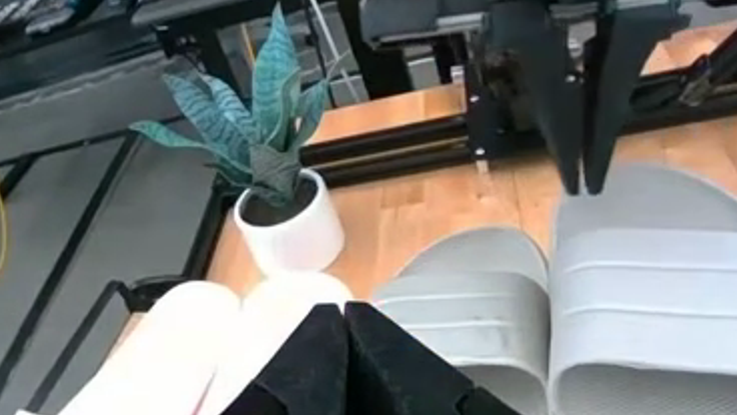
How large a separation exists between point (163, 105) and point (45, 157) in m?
0.715

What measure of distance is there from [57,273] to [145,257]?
401 millimetres

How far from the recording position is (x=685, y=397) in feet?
0.935

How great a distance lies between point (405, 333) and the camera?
0.091 meters

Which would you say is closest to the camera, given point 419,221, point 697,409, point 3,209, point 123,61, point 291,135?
point 697,409

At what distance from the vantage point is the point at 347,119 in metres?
0.891

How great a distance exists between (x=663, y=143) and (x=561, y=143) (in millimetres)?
435

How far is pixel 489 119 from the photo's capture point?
740 mm

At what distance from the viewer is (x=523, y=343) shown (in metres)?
0.302

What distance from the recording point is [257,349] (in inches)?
14.70

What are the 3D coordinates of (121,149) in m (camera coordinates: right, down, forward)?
(-1.245, -0.292, 3.133)

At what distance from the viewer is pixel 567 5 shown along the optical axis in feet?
0.936

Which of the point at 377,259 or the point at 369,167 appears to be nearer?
the point at 377,259

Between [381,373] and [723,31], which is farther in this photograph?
[723,31]

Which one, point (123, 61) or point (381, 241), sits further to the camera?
point (123, 61)

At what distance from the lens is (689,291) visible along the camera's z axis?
0.272 m

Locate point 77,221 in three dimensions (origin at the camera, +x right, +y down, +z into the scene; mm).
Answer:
(-1278, 61, 2702)

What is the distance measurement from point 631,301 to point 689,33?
2.088 feet

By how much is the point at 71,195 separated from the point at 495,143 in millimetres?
2659

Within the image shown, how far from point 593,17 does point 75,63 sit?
4229mm

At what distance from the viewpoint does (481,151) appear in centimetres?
73.4

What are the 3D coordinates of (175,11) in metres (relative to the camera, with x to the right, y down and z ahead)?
(-0.323, -0.327, 1.051)

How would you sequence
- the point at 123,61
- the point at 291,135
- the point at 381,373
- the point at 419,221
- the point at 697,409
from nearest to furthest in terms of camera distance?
the point at 381,373, the point at 697,409, the point at 291,135, the point at 419,221, the point at 123,61
